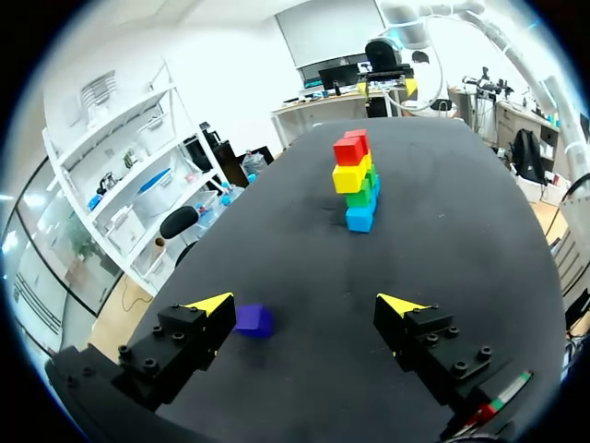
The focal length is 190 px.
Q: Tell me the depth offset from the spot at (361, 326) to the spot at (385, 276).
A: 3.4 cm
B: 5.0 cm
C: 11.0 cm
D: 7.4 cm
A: A
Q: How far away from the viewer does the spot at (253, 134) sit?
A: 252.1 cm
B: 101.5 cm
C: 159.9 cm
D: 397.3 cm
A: A
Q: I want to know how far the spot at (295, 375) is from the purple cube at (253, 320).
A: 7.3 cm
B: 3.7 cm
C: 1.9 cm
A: A
